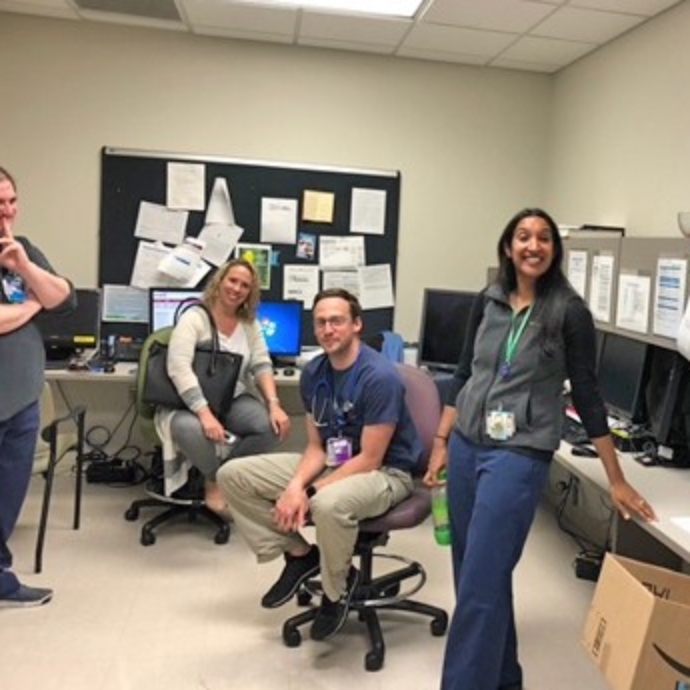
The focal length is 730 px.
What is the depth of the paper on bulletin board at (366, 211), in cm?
447.7
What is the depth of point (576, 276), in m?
3.291
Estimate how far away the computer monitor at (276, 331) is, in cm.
413.7
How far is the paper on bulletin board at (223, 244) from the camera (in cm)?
428.5
